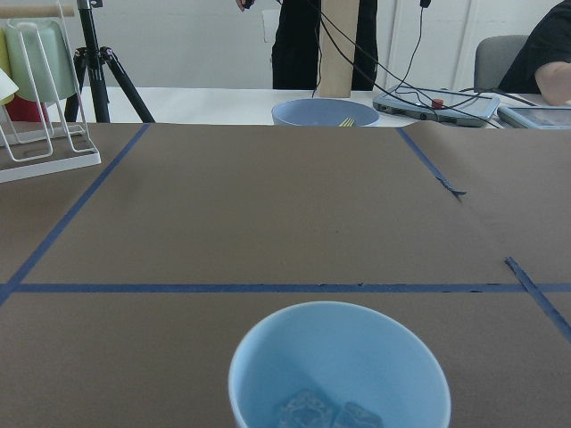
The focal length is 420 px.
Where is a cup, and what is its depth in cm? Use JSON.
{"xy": [338, 371], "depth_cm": 18.4}
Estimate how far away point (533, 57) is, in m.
1.34
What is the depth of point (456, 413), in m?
0.23
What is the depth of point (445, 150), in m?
0.58
